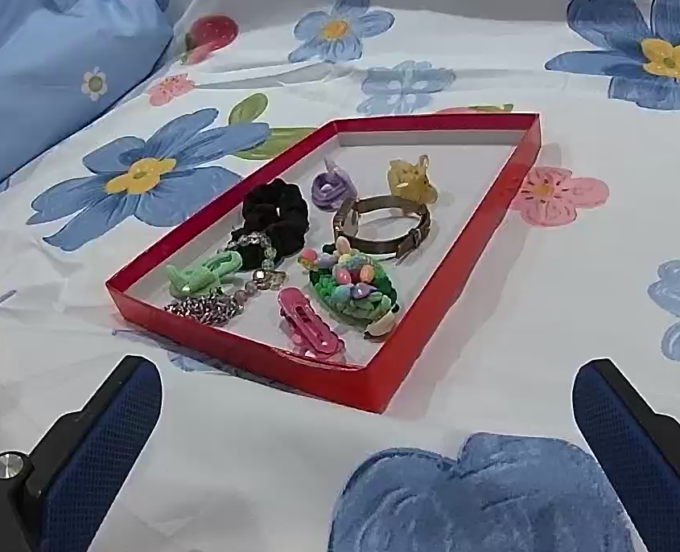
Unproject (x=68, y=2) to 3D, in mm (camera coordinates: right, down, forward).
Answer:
(-506, -478, 703)

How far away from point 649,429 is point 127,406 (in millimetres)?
104

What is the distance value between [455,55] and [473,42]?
30 millimetres

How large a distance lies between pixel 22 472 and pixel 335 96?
0.540m

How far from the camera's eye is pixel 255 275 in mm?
311

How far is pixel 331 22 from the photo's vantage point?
0.604 m

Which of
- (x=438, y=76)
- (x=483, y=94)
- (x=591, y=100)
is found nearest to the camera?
(x=591, y=100)

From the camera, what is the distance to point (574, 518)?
0.127 meters

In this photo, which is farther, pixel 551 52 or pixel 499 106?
pixel 551 52

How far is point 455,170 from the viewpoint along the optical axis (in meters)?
0.375

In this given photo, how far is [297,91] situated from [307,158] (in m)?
0.173

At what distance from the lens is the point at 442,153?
407mm

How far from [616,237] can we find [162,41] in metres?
0.761

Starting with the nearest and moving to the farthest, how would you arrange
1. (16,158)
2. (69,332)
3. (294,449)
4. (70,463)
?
(70,463) < (294,449) < (69,332) < (16,158)

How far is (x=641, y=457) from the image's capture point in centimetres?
7.4

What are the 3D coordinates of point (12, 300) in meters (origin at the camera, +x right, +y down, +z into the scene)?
(-0.212, 0.022, 0.271)

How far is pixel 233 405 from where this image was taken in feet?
0.614

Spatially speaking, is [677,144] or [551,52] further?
[551,52]

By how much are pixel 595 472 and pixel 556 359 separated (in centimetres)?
8.0

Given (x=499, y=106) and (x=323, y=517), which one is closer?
(x=323, y=517)

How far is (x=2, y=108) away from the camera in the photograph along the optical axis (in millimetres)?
557

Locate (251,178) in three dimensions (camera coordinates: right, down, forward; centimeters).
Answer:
(-7.4, -8.0, 40.4)

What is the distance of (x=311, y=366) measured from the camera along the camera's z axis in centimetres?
20.1
